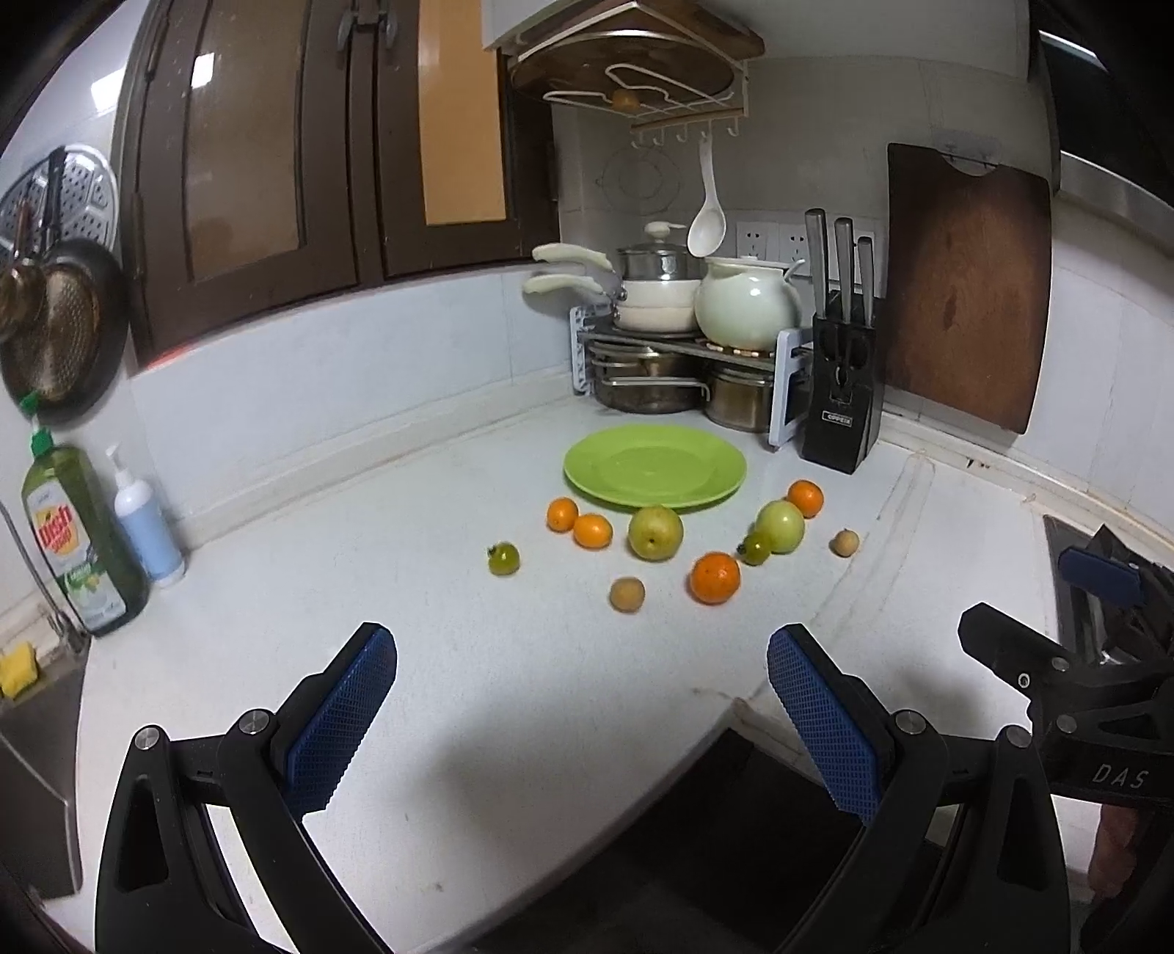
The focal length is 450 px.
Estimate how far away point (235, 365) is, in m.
0.43
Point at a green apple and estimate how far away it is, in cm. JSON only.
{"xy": [781, 525], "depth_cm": 38.1}
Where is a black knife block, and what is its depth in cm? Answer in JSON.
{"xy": [843, 410], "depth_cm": 50.3}
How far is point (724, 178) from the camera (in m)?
0.62
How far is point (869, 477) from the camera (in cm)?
51.4
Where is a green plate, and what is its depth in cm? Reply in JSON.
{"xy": [654, 464], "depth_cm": 56.1}
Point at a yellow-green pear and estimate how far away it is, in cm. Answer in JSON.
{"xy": [656, 533], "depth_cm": 38.0}
